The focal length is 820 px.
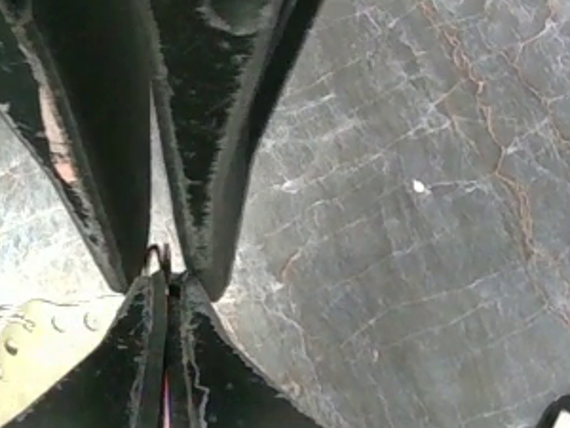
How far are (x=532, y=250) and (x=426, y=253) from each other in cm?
3.3

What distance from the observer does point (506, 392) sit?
10.32 inches

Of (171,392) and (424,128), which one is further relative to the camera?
(424,128)

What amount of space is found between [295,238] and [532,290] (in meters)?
0.076

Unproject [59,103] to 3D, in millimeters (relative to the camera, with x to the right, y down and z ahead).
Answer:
(-31, -15, 110)

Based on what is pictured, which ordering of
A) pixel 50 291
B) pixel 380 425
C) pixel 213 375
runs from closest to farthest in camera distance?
pixel 213 375
pixel 380 425
pixel 50 291

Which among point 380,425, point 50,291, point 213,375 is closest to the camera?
point 213,375

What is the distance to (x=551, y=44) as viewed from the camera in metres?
0.296

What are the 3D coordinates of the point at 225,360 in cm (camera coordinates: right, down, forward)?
(-0.8, 1.8, 10.3)

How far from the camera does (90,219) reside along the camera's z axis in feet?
0.440

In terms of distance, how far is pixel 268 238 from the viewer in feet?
0.924

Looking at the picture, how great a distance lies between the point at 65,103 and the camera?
11.1cm

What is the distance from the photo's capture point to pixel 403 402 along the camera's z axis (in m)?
0.263

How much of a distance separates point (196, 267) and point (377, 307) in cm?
13.2

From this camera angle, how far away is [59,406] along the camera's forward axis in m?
0.086

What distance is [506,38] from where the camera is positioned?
298mm

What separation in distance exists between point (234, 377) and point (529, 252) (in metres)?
0.196

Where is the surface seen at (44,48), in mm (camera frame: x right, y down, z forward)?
(-31, -21, 101)

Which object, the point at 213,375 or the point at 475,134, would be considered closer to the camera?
the point at 213,375

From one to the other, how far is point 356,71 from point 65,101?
199mm

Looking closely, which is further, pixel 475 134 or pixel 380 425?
pixel 475 134

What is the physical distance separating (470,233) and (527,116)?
1.79 inches

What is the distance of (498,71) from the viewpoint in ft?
0.965
